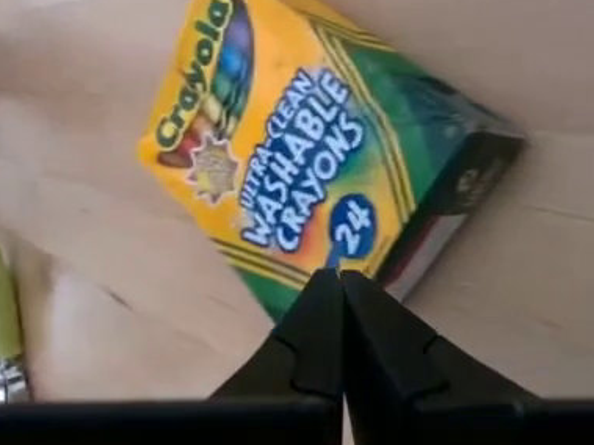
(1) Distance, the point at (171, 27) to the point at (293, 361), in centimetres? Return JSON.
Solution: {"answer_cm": 17.3}
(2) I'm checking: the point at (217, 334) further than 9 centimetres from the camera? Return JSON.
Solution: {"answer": true}
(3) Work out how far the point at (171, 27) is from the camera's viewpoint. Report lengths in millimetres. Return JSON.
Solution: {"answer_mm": 202}
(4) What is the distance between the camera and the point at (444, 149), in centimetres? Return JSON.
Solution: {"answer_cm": 10.1}
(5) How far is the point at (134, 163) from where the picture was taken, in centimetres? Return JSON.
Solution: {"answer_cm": 23.0}
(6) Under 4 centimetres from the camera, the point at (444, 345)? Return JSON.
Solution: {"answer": false}
